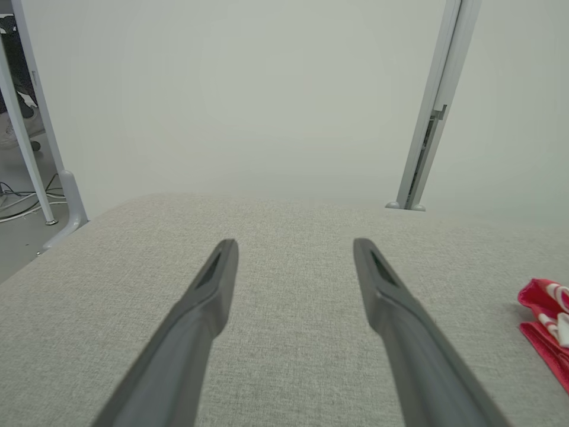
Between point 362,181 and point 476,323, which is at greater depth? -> Point 362,181.
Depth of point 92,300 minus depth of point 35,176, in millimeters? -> -772 mm.
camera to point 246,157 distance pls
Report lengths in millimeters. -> 810 mm.
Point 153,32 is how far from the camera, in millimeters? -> 709 mm.
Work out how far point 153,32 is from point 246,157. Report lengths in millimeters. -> 357 mm.
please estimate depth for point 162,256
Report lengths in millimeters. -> 321 mm.
